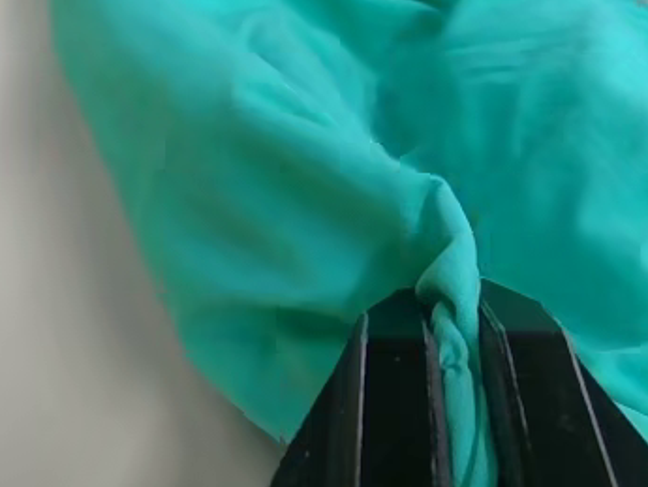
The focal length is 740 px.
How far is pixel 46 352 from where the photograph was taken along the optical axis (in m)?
0.14

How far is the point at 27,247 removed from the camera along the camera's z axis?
150 mm

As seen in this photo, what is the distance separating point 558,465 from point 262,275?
0.06 meters

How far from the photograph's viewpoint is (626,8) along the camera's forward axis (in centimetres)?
32.1

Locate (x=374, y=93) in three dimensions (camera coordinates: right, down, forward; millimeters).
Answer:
(14, -42, 205)

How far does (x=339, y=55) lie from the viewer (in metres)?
0.21

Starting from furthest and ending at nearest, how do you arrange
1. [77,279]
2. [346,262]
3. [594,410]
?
[77,279], [346,262], [594,410]

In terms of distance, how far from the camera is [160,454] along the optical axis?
0.414 ft

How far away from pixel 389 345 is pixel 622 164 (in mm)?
89

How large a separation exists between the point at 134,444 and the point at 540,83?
0.355 ft

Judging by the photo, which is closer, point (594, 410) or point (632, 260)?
point (594, 410)

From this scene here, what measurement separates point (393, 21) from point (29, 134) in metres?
0.11

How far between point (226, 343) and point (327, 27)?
131 mm

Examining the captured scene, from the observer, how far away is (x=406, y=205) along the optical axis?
96 millimetres

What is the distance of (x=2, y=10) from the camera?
8.07 inches

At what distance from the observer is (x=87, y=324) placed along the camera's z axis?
139 mm

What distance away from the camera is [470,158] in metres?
0.16

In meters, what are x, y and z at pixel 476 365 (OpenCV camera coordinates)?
(0.015, 0.012, 0.072)

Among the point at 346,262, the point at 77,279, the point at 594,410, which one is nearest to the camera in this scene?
the point at 594,410

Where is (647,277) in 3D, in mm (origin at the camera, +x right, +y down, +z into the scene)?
(55, 6, 122)
